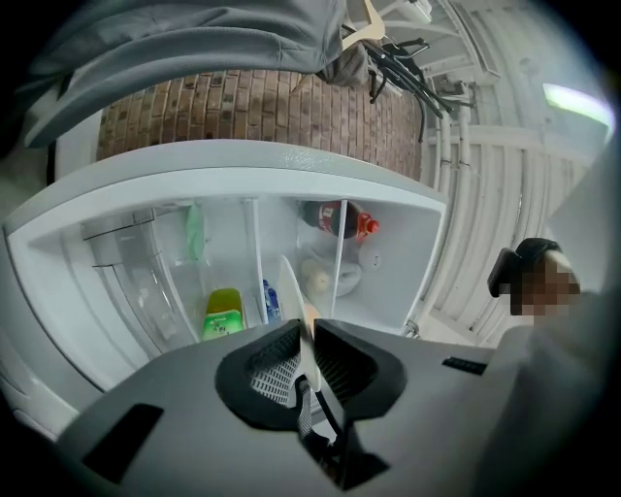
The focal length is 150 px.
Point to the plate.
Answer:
[294, 297]

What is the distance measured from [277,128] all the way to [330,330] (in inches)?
29.56

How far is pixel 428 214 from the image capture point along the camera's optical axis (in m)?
0.33

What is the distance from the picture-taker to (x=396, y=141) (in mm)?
855

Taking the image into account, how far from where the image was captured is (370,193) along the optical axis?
15.9 cm

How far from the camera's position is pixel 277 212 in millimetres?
534

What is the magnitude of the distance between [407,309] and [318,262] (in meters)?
0.36

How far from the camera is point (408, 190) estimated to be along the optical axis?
0.19 metres

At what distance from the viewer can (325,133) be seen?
0.63 m

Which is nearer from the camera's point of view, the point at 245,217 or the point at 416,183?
the point at 416,183

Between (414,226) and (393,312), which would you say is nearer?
(414,226)

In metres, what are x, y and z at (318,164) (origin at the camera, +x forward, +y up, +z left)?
(0.118, 0.073, -0.009)

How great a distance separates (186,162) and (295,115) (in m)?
0.73

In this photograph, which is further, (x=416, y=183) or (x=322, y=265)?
(x=322, y=265)

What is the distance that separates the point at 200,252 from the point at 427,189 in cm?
57.8

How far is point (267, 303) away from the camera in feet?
1.49

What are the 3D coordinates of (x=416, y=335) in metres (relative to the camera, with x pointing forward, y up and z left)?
(0.396, -0.306, -0.380)

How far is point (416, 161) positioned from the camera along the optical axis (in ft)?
3.39
